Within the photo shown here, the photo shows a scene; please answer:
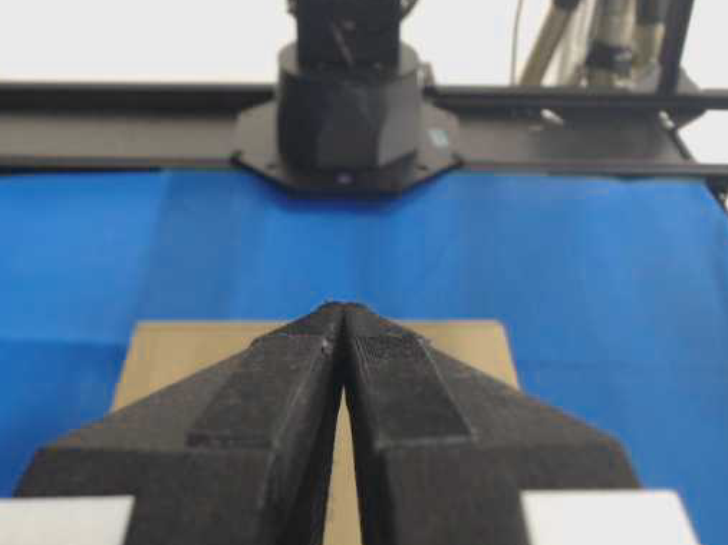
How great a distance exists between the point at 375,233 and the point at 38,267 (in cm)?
27.6

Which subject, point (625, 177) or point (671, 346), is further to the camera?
point (625, 177)

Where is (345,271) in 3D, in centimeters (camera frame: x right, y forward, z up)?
(-1.5, 72.3, 0.1)

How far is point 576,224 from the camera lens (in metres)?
0.804

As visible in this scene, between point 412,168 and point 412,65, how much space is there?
0.096m

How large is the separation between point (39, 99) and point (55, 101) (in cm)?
1.7

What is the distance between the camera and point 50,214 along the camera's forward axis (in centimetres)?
80.4

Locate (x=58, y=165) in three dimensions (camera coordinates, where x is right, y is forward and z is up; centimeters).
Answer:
(-29.5, 88.1, 10.3)

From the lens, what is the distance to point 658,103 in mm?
1058

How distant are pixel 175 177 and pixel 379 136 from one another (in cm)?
20.5

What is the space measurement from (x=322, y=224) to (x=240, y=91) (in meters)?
0.297

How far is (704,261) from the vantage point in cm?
74.8

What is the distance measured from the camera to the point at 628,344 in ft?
2.101

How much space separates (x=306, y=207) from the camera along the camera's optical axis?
82.4cm

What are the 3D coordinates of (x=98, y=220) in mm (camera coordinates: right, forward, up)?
(-232, 797, 46)

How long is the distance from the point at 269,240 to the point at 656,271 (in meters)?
0.317

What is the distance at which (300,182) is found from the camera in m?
0.831

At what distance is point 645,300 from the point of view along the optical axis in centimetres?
69.5

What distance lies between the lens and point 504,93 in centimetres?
105.8
